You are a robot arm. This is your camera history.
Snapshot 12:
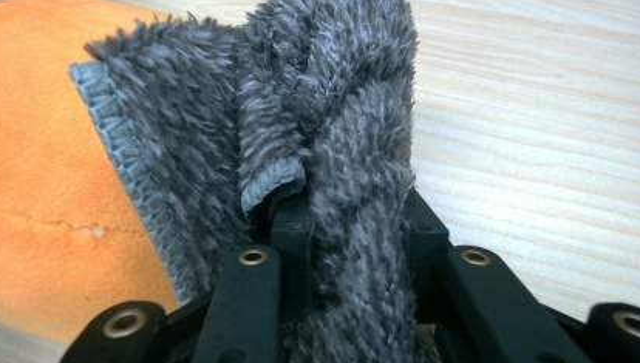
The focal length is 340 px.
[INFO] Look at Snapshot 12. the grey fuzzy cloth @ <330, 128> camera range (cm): 8
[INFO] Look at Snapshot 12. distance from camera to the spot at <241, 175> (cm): 9
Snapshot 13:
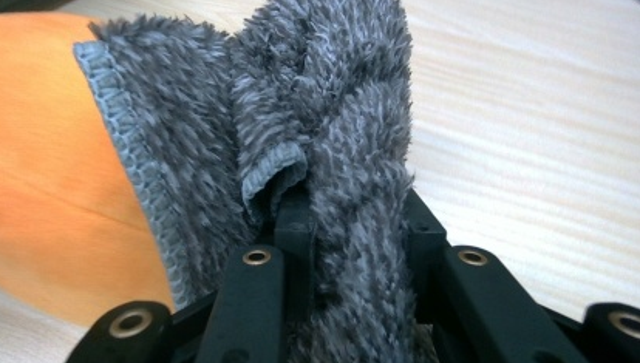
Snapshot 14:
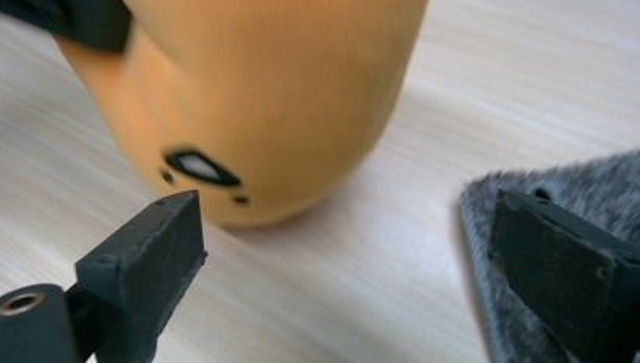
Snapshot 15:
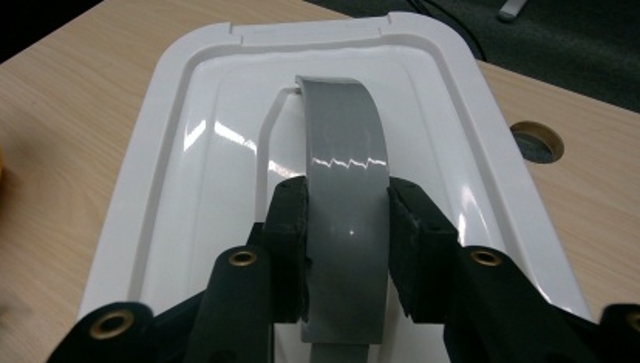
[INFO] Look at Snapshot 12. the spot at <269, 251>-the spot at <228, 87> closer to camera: spot at <269, 251>
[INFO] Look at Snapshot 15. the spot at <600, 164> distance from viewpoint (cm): 30
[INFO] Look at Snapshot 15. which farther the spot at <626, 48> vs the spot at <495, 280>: spot at <626, 48>
